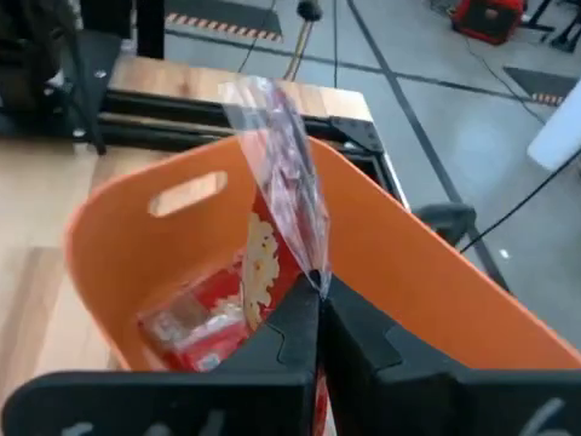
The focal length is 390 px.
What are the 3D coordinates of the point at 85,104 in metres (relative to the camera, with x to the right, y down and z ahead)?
(-0.194, -0.107, 0.367)

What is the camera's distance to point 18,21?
301mm

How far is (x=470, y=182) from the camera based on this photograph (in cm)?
202.2

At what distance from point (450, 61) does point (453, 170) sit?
1481 mm

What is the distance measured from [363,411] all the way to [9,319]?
0.966 feet

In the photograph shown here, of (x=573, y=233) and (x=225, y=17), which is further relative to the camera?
(x=225, y=17)

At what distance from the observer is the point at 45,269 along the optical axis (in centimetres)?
29.9

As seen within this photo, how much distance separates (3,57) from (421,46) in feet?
10.980

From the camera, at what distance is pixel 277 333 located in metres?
0.070

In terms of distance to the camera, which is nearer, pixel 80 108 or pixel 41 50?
pixel 41 50

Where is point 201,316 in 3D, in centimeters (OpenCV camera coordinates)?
(-6.5, 7.3, 28.6)

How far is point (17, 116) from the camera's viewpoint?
1.193 ft

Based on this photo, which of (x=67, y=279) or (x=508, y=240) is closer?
(x=67, y=279)

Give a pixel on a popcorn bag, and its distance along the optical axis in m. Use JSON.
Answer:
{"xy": [276, 195], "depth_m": 0.108}

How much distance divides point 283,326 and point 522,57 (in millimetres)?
4271

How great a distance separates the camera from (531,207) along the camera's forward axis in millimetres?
1996

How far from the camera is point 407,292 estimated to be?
0.907ft

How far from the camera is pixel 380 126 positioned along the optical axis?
2.191 metres
